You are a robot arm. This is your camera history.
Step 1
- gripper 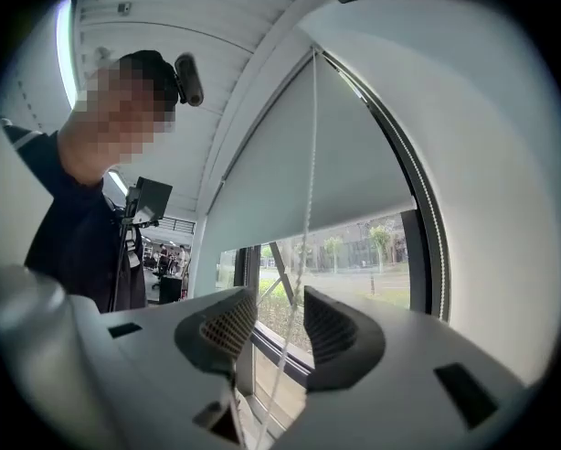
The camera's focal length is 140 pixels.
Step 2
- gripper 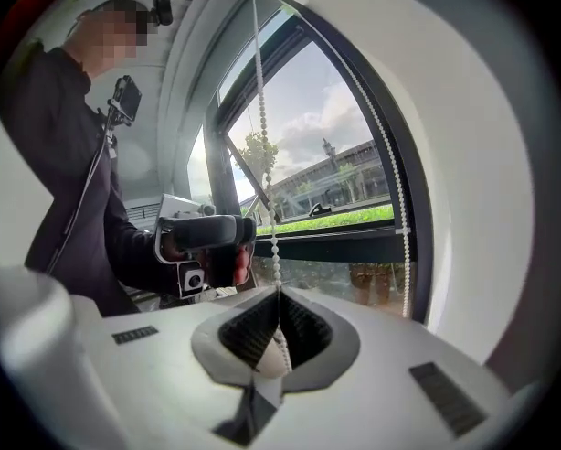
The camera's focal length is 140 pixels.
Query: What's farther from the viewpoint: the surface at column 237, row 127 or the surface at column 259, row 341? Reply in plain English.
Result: My answer is the surface at column 237, row 127.
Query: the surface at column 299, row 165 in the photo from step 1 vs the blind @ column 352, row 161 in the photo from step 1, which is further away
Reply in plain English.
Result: Farther: the surface at column 299, row 165 in the photo from step 1
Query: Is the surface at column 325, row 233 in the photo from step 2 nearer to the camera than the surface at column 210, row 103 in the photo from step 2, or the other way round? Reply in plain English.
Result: The surface at column 325, row 233 in the photo from step 2 is nearer.
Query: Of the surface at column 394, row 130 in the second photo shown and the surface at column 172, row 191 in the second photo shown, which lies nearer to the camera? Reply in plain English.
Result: the surface at column 394, row 130 in the second photo shown
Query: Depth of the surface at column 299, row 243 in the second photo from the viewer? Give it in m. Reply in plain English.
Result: Looks like 0.462 m.
